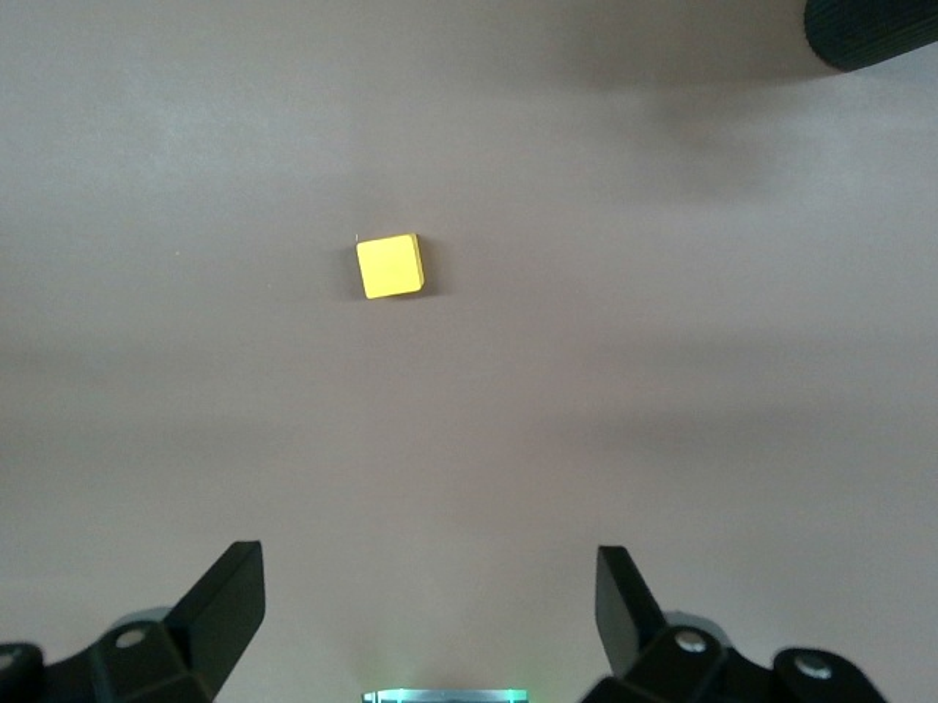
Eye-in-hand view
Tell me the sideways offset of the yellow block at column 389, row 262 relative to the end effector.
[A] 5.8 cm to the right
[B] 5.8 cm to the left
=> B
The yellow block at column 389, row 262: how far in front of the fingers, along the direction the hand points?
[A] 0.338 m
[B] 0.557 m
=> A
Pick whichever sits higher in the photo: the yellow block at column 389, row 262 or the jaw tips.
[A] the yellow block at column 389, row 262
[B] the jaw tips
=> A
